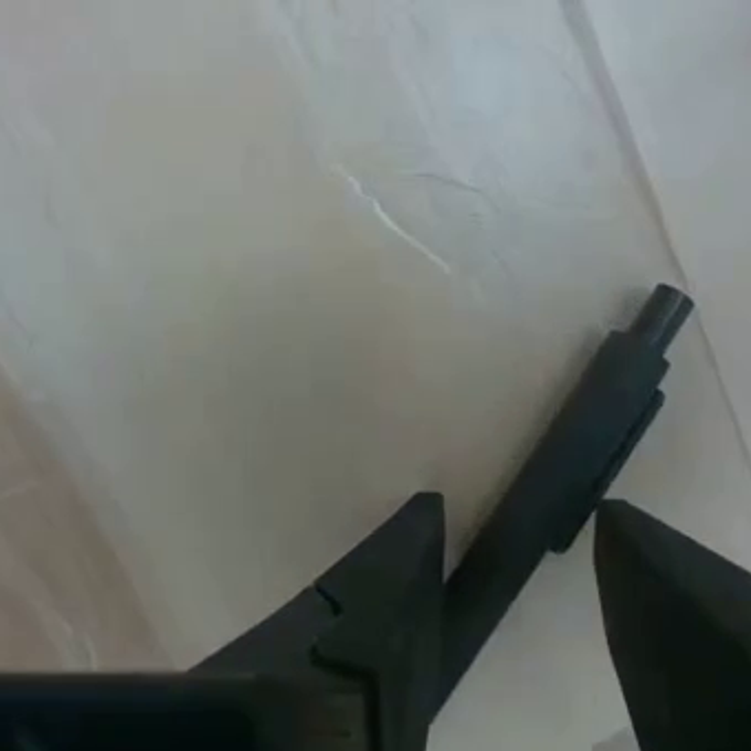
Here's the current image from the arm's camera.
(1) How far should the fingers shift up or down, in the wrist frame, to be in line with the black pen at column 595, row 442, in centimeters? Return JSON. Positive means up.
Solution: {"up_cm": 1.7}
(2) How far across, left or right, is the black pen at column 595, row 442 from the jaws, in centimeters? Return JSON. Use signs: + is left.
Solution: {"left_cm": -0.9}
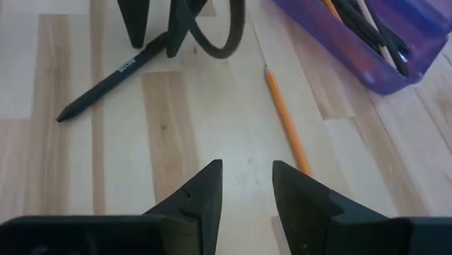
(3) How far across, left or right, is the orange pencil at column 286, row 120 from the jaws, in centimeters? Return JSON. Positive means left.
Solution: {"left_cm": -4.9}
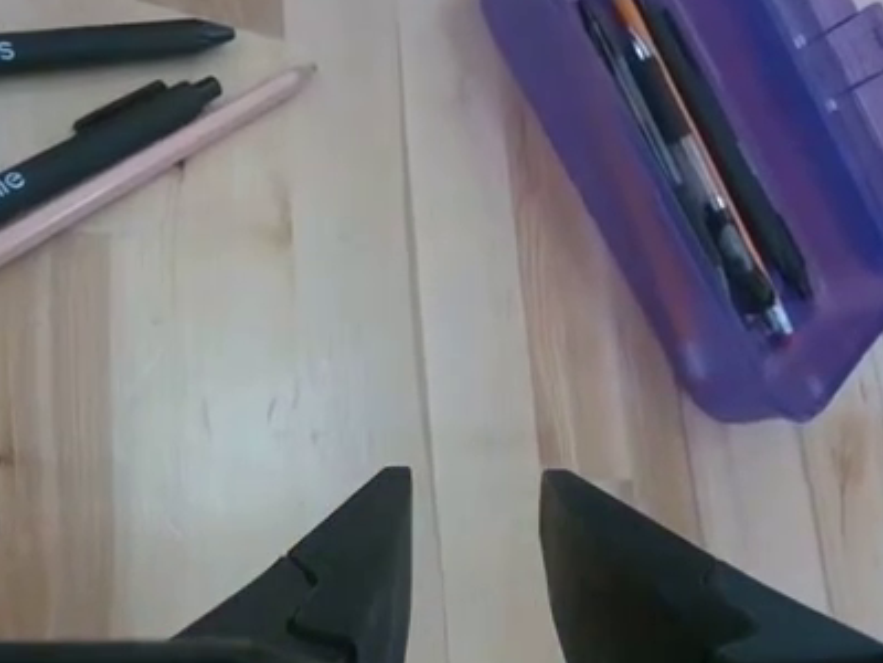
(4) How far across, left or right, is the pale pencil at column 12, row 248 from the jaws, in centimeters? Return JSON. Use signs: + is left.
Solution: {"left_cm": 10.8}
